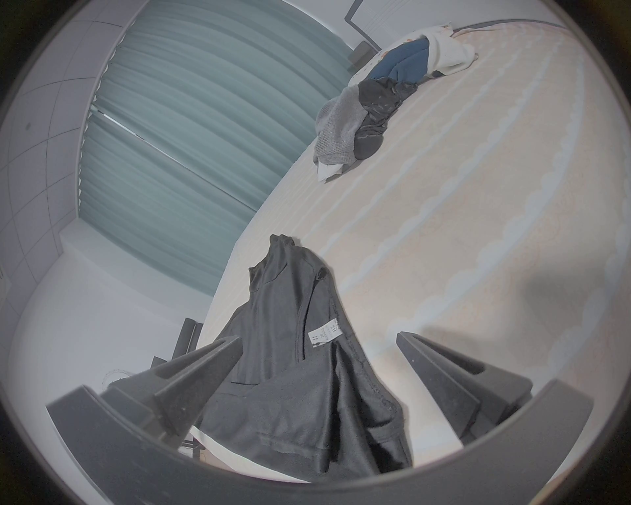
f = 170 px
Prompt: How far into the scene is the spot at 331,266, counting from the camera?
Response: ~22 cm

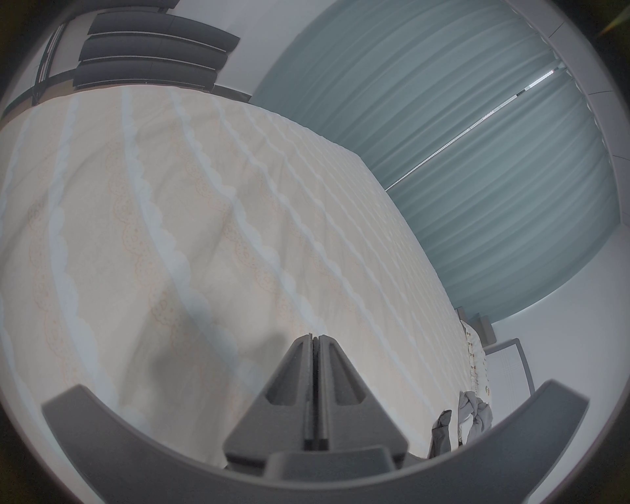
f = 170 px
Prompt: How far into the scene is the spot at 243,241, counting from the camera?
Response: ~15 cm

